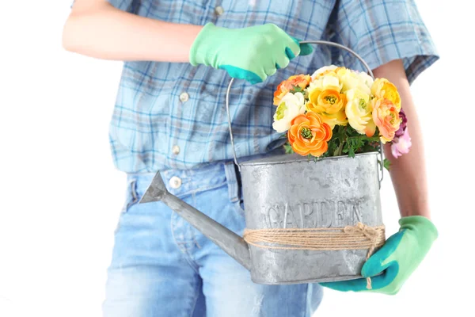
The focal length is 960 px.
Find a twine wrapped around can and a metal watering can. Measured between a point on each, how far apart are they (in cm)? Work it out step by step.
Twine wrapped around can: at (320, 238), depth: about 138.6 cm
Metal watering can: at (294, 209), depth: about 138.2 cm
Gap in the image plane: about 5.6 cm
Depth gap = 138.6 - 138.2 = 0.4 cm
Straight-line distance = sqrt(gap in the image plane^2 + depth gap^2) = sqrt(5.6^2 + 0.4^2) = 5.6 cm
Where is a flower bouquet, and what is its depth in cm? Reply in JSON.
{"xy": [339, 114], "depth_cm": 137.7}
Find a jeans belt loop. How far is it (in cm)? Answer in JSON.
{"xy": [232, 181], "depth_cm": 160.6}
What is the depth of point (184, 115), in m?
1.625
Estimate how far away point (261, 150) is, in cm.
160.8
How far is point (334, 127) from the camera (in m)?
1.404
